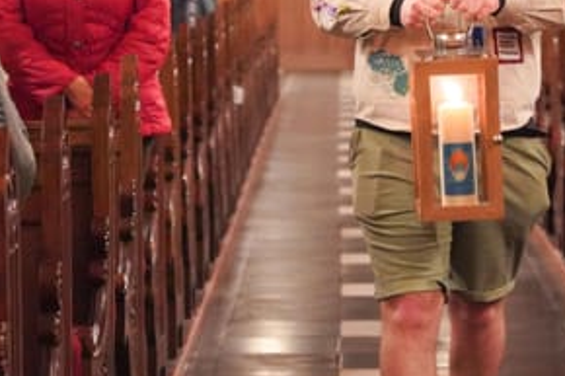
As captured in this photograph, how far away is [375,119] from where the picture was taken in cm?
402

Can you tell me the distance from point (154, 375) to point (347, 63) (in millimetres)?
13215

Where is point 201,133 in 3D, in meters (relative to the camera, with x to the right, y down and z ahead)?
(-0.33, -0.23, 7.76)

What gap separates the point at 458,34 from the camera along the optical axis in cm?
386

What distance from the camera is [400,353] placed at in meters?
4.03

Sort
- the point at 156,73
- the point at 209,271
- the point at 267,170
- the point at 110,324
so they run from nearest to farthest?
1. the point at 110,324
2. the point at 156,73
3. the point at 209,271
4. the point at 267,170

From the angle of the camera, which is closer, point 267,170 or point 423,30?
point 423,30

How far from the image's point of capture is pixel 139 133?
4847 mm

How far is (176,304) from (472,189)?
282 centimetres

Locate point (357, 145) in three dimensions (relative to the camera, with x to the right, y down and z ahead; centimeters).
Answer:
(17, -9, 411)

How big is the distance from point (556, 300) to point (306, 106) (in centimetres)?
823

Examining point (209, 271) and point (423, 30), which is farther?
point (209, 271)

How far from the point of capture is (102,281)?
14.4 ft

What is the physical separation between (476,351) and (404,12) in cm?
85

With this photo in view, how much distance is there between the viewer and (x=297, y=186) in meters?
10.7

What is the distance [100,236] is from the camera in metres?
4.40

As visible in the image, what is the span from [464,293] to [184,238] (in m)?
3.07

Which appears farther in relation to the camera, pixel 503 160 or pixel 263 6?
pixel 263 6

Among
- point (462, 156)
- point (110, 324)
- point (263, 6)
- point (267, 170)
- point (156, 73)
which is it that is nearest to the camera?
point (462, 156)

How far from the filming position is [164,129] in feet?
18.4

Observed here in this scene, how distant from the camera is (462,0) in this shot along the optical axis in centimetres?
382

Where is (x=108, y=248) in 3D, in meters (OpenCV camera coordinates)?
(-0.41, 0.14, 4.44)

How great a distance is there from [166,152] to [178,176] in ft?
1.28
